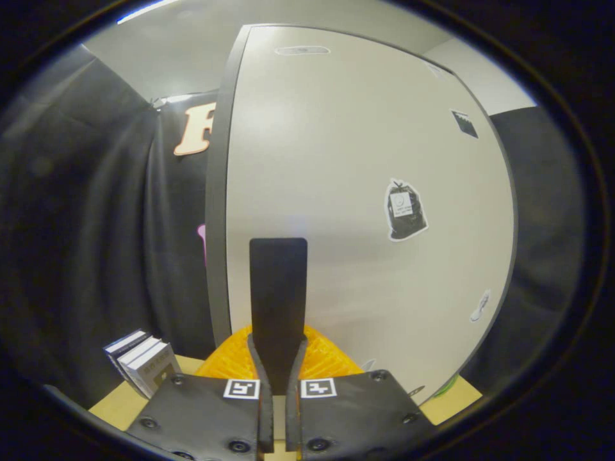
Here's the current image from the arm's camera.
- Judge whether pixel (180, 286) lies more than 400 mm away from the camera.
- Yes.
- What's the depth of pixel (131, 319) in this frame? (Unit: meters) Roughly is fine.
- Approximately 0.51 m.
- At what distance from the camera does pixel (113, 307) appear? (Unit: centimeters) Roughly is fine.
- Approximately 44 cm.
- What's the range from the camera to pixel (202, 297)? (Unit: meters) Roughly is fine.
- Approximately 0.67 m.
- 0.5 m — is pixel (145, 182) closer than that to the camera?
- No.
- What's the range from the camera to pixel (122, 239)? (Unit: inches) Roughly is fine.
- Approximately 22 in.
